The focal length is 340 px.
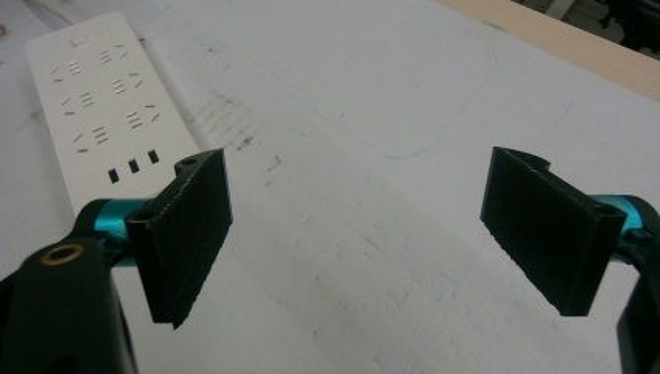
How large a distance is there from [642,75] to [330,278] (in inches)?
13.15

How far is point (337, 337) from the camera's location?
0.196m

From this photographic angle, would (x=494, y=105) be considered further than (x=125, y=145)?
Yes

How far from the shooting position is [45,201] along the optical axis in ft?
0.820

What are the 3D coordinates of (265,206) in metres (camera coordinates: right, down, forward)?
(-0.045, 0.013, 0.242)

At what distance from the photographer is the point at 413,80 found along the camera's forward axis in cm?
30.0

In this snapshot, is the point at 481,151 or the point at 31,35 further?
the point at 31,35

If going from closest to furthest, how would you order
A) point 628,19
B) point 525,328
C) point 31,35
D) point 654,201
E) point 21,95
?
1. point 525,328
2. point 654,201
3. point 21,95
4. point 31,35
5. point 628,19

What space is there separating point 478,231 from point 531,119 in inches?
4.58

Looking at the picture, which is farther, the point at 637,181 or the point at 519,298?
the point at 637,181

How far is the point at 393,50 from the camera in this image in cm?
32.1

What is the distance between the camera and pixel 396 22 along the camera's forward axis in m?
0.343

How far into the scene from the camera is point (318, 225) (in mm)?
233

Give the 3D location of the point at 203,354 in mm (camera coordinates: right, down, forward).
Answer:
(-73, 97, 195)

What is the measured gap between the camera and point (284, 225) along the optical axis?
0.234m

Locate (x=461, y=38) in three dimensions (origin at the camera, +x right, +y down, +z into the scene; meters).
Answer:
(0.129, -0.145, 0.327)

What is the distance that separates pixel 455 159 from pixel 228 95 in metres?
0.199

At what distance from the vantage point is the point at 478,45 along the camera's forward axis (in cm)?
32.0

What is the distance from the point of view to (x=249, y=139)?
0.897 ft

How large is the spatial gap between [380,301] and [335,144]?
12.4cm

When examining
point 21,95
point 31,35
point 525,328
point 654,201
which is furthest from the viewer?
point 31,35

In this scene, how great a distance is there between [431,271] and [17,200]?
304mm

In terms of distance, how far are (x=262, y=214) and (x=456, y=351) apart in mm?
149
